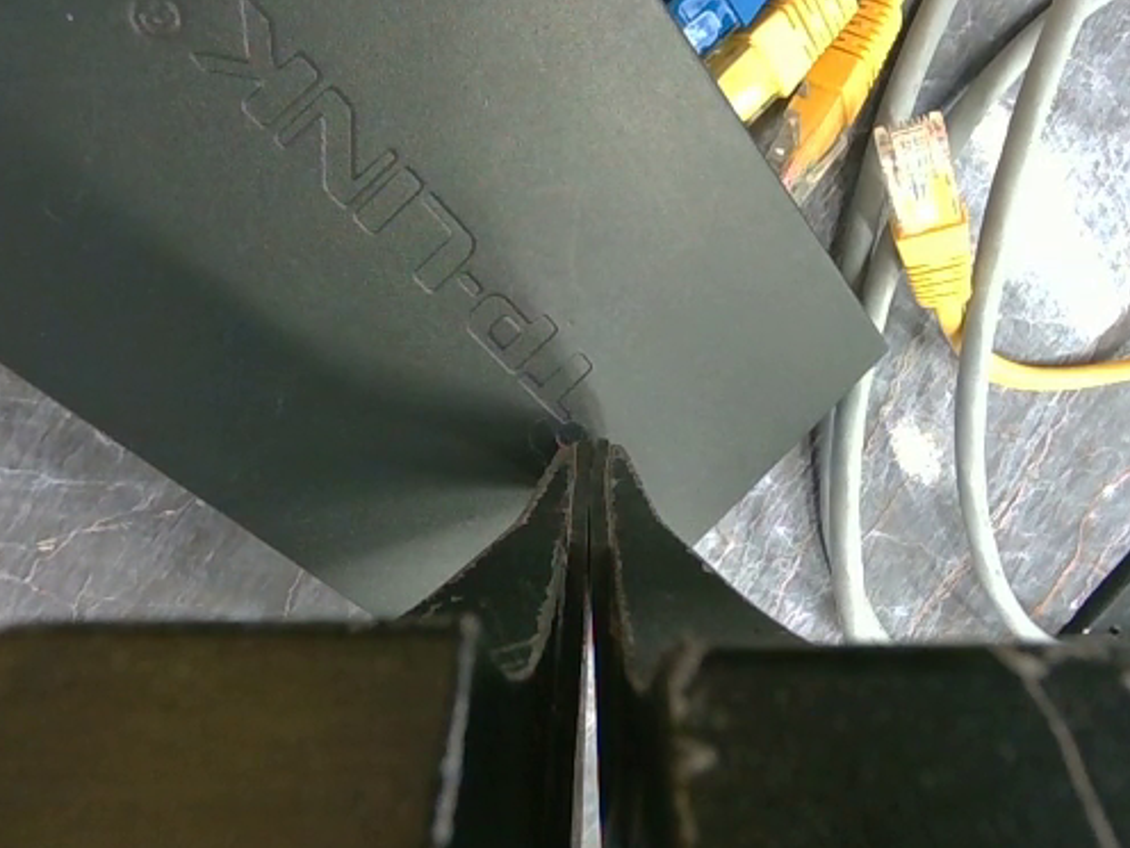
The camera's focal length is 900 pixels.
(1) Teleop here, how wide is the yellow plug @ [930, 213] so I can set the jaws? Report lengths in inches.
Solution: 0.5 inches
